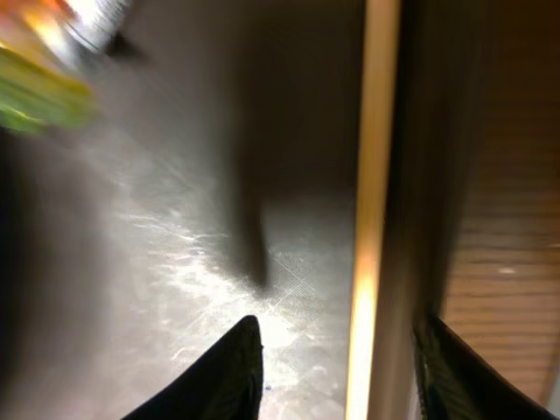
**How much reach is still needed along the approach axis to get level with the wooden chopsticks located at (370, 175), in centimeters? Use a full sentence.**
Moving straight along its axis, the tool tip reaches the level of the wooden chopsticks located at (370, 175) after 1.3cm.

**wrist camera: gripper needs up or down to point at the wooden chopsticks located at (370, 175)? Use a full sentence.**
To point right at the wooden chopsticks located at (370, 175), the image-frame shift for the gripper is up.

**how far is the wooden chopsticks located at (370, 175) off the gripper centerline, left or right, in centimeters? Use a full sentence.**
Taken left-right from the claw, the wooden chopsticks located at (370, 175) is located 0.9cm to the right.

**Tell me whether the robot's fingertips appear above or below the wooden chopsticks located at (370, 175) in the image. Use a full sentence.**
In the image, the robot's fingertips are below the wooden chopsticks located at (370, 175).

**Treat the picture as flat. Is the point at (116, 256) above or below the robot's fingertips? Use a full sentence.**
In the picture, the point at (116, 256) is above the robot's fingertips.

